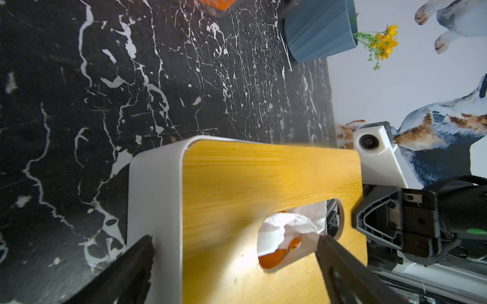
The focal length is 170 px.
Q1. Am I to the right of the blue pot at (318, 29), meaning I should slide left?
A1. no

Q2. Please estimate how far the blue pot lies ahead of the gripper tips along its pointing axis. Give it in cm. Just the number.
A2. 32.8

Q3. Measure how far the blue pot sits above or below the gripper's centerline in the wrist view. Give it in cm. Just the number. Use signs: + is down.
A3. -13.4

